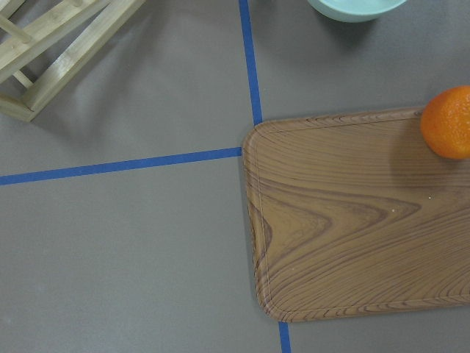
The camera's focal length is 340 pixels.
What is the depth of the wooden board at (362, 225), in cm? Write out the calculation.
Real size ~ 21.2 cm
Edge pixels: (352, 115), (371, 313)
Size in pixels = sqrt((371 - 352)**2 + (313 - 115)**2) = 199 px
Distance = focal length * real size / size in pixels = 340 * 21.2 / 199 = 36.2 cm
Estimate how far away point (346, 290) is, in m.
0.363
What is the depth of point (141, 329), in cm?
37.6
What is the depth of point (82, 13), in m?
0.319
